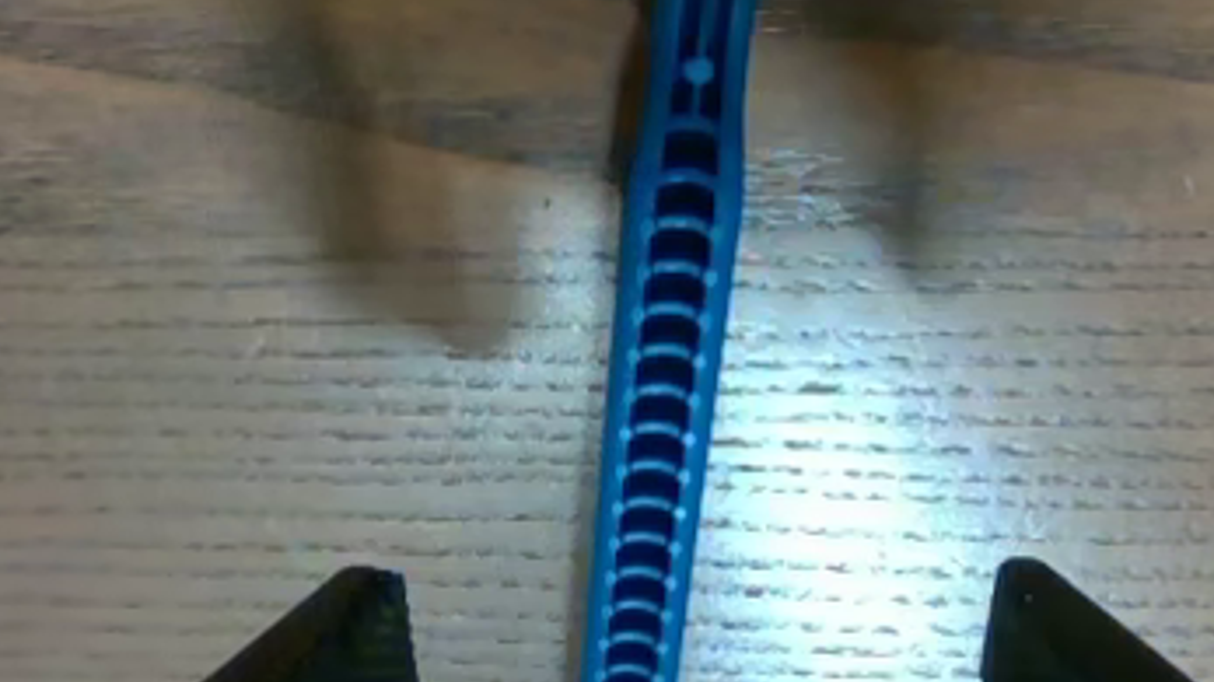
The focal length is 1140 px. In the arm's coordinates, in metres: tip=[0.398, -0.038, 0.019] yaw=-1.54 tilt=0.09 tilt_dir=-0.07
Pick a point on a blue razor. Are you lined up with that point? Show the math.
Blue razor: at (666, 393)
Where the gripper would land: (655, 485)
Gap right in the image ≈ 0.001 m
Gap up in the image ≈ 0.011 m
Image right, in the arm's axes = (cos(yaw), sin(yaw)) = (cos(-1.54), sin(-1.54)) = (0.031, -1.000)
Image up, in the arm's axes = (-sin(yaw), cos(yaw)) = (1.000, 0.031)
Move = gap right × image right + gap up × image up = 0.001 × (0.031, -1.000) + 0.011 × (1.000, 0.031) = (0.011, -0.001) m
Target = tip + move = (0.398, -0.038) + (0.011, -0.001) = (0.409, -0.039) m
Length of the move = √(0.011² + (-0.001)²) = 0.011 m
Lined up (within 0.02 m)? 0.011 < 0.02, so yes
